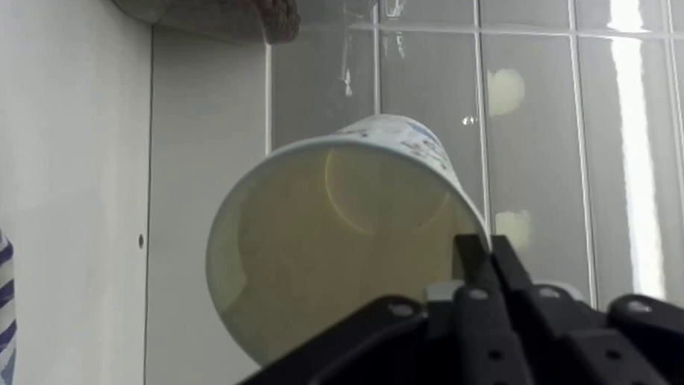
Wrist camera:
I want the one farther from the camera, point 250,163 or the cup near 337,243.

Point 250,163, I'd say.

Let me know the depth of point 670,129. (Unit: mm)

Estimated at 527 mm.

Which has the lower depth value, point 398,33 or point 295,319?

Should be point 295,319.

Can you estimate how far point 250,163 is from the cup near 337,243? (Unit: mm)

279 mm

